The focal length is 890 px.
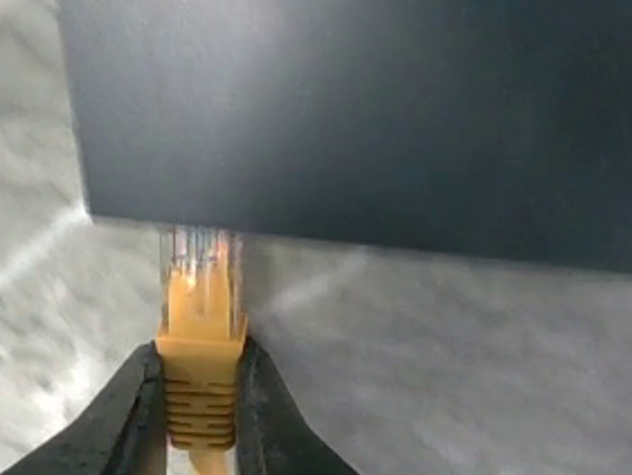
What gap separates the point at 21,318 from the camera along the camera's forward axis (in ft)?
0.521

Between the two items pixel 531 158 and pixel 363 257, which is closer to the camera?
pixel 531 158

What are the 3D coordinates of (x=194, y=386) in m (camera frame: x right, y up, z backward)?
(-0.019, -0.024, -0.139)

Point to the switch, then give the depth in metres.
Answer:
(509, 12), 0.085 metres

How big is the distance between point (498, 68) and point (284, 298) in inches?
2.53

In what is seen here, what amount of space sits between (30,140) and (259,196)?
5.5cm

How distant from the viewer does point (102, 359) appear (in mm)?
158

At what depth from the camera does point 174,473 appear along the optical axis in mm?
168

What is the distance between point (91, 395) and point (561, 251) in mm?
100

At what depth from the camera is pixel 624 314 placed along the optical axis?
0.129 meters

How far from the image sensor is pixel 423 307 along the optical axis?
137 mm

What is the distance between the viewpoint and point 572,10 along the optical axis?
0.084 meters

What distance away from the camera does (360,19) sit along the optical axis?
0.292 feet

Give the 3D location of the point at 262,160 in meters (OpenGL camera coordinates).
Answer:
(-0.006, 0.009, -0.100)

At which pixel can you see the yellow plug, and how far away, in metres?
(201,314), 0.138 metres

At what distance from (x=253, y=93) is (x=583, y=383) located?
0.236 feet

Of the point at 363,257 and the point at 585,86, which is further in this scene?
the point at 363,257

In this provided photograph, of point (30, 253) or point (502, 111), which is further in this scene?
point (30, 253)

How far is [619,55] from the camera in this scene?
85mm
